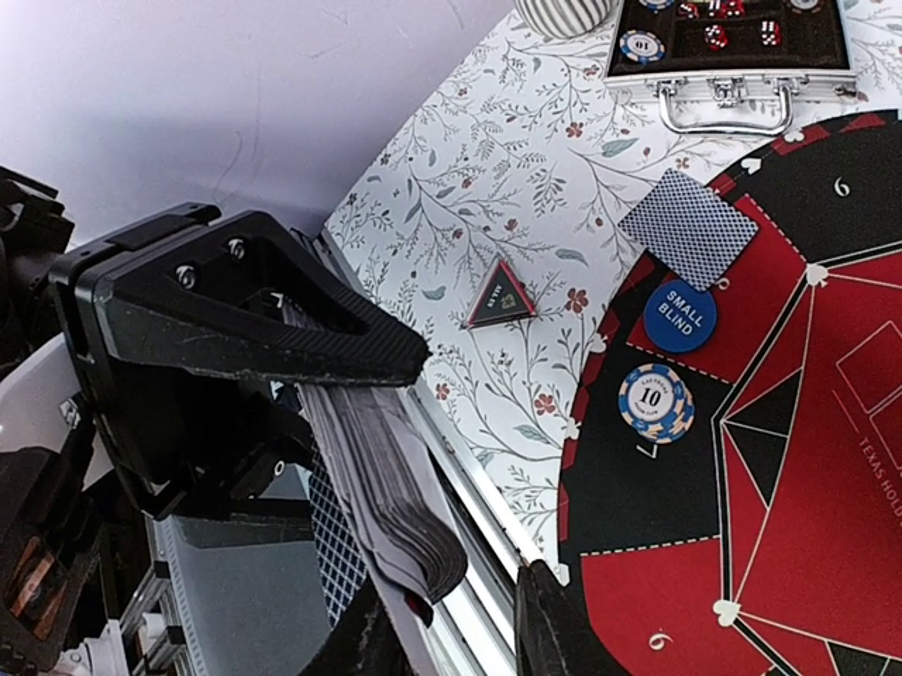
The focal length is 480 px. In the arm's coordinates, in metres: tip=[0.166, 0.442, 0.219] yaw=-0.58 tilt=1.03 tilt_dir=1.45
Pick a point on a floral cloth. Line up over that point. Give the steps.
Floral cloth: pixel (493, 185)
Spot straight below the gripper: (459, 580)
Error right in the image ≈ -0.099 m (as if seen from straight overhead; perspective puts the point's pixel right of the landing spot)
Error up in the image ≈ 0.309 m
Image right, in the arm's axes = (cos(yaw), sin(yaw)) = (cos(-0.58), sin(-0.58)) = (0.836, -0.548)
Image up, in the arm's axes = (-sin(yaw), cos(yaw)) = (0.548, 0.836)
Move = error right × image right + error up × image up = -0.099 × (0.836, -0.548) + 0.309 × (0.548, 0.836) = (0.087, 0.313) m
Goal = tip + move = (0.166, 0.442) + (0.087, 0.313) = (0.253, 0.755) m
Length of the move = √(0.087² + 0.313²) = 0.325 m
Lined up before moving (within 0.02 m)? 0.325 ≥ 0.02, so no
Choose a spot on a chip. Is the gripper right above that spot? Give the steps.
Chip: pixel (658, 403)
Spot straight below the gripper: (459, 580)
Error right in the image ≈ 0.008 m
Error up in the image ≈ 0.078 m
Image right, in the arm's axes = (cos(yaw), sin(yaw)) = (cos(-0.58), sin(-0.58)) = (0.836, -0.548)
Image up, in the arm's axes = (-sin(yaw), cos(yaw)) = (0.548, 0.836)
Move = error right × image right + error up × image up = 0.008 × (0.836, -0.548) + 0.078 × (0.548, 0.836) = (0.049, 0.061) m
Goal = tip + move = (0.166, 0.442) + (0.049, 0.061) = (0.215, 0.503) m
Length of the move = √(0.049² + 0.061²) = 0.078 m
Lined up (within 0.02 m)? 0.078 ≥ 0.02, so no
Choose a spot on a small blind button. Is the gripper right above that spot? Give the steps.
Small blind button: pixel (680, 317)
Spot straight below the gripper: (459, 580)
Error right in the image ≈ 0.029 m
Error up in the image ≈ 0.133 m
Image right, in the arm's axes = (cos(yaw), sin(yaw)) = (cos(-0.58), sin(-0.58)) = (0.836, -0.548)
Image up, in the arm's axes = (-sin(yaw), cos(yaw)) = (0.548, 0.836)
Move = error right × image right + error up × image up = 0.029 × (0.836, -0.548) + 0.133 × (0.548, 0.836) = (0.097, 0.095) m
Goal = tip + move = (0.166, 0.442) + (0.097, 0.095) = (0.263, 0.537) m
Length of the move = √(0.097² + 0.095²) = 0.136 m
Lined up (within 0.02 m)? 0.136 ≥ 0.02, so no
